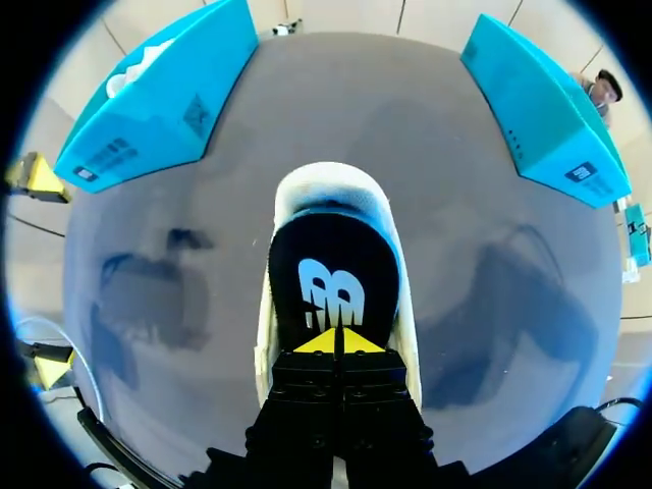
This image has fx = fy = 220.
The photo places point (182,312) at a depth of 6.8 inches.
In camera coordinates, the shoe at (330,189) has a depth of 2.9 inches.
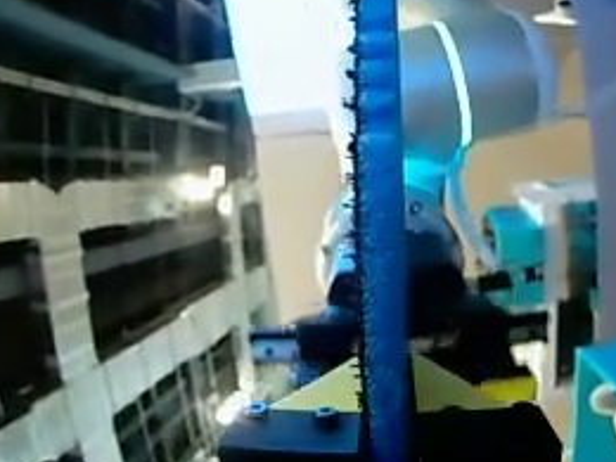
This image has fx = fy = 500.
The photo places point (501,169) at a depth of 85.3 inches.
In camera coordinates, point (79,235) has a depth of 182.5 inches.
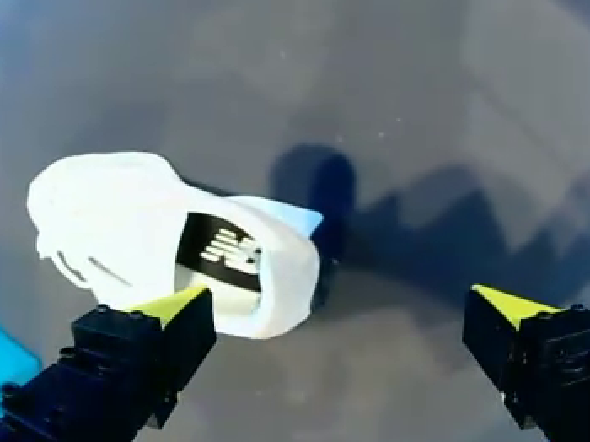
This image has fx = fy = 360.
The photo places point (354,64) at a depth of 11.0 inches.
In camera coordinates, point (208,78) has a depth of 11.8 inches.
